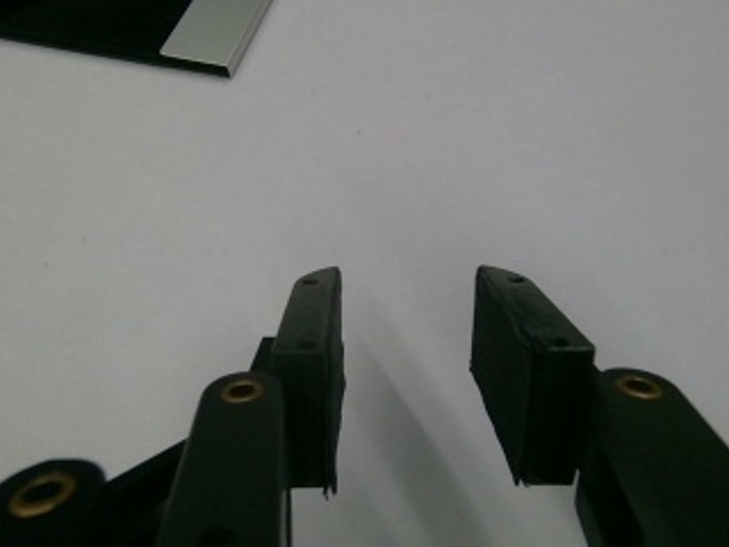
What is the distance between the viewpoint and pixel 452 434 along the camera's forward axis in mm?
136

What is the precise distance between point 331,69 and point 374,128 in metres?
0.04

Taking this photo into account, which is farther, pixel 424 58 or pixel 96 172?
pixel 424 58

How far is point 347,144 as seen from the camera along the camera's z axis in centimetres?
18.4

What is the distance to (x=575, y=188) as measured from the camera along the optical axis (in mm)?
178

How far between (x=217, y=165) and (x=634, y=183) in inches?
5.96

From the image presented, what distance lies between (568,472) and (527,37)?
0.20 meters

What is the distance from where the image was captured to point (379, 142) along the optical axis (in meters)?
0.18

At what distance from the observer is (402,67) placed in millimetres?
205

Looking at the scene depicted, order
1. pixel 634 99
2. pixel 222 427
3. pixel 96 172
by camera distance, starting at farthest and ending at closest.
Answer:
pixel 634 99 → pixel 96 172 → pixel 222 427

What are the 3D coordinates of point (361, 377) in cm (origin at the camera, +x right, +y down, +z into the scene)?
(-0.1, 3.0, 14.2)

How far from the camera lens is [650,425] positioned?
2.37 inches

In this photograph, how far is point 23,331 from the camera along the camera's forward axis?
5.75 inches

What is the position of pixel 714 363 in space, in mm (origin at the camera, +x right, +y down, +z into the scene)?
(106, 27, 148)

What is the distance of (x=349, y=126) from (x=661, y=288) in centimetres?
12.2

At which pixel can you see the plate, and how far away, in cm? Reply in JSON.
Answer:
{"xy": [208, 35], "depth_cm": 20.7}

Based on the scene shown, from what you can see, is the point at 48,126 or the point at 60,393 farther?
the point at 48,126

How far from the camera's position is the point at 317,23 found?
21.6cm
